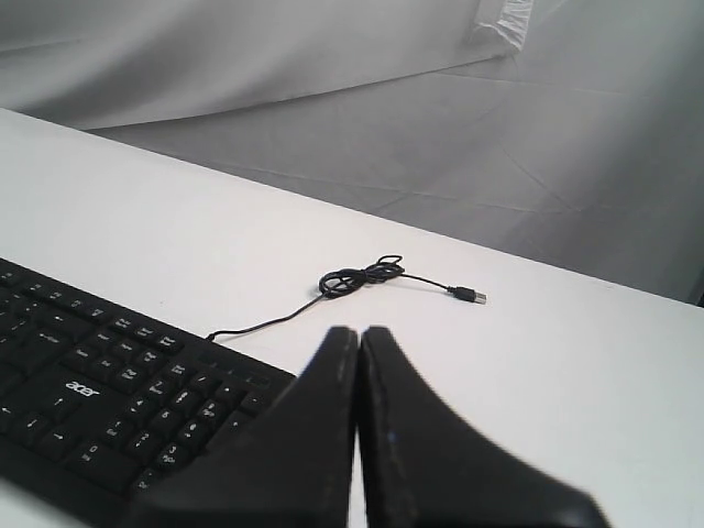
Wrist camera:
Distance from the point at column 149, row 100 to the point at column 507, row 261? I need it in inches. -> Roughly 34.2 in
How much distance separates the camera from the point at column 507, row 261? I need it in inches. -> Roughly 25.5 in
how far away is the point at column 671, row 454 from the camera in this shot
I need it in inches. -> Roughly 15.8 in
